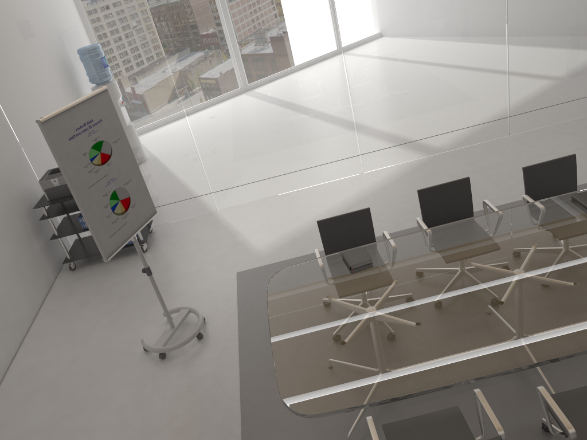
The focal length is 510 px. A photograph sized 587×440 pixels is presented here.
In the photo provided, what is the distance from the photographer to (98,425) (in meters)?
3.67

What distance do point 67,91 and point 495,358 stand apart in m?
5.01

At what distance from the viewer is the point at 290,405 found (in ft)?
8.25

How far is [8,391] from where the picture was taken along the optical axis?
4.23 metres

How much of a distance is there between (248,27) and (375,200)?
231 cm

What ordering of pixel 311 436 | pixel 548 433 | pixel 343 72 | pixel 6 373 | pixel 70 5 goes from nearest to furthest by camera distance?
pixel 548 433 < pixel 311 436 < pixel 6 373 < pixel 70 5 < pixel 343 72

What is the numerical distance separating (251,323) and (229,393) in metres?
0.73

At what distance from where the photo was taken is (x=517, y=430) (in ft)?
9.56

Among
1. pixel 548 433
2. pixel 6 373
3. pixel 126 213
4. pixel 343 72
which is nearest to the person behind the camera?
pixel 548 433

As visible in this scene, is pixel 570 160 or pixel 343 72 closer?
pixel 570 160

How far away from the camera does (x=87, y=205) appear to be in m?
3.45

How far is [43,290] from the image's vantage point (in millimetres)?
5422

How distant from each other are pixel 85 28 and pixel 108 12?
29cm

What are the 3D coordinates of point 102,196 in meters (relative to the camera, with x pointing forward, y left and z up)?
(3.58, 1.34, 0.17)

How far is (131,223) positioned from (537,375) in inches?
118

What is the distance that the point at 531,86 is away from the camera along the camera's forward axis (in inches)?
239

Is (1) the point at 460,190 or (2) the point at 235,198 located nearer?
(1) the point at 460,190

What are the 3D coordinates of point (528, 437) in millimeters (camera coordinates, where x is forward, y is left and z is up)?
(2861, -1324, -1227)

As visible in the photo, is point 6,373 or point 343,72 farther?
point 343,72

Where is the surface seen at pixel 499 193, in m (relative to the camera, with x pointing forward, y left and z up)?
(5.21, -2.11, 0.27)

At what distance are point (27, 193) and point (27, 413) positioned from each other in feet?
8.54

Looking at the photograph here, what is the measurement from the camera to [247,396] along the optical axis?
11.8 feet

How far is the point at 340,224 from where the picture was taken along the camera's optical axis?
392 centimetres
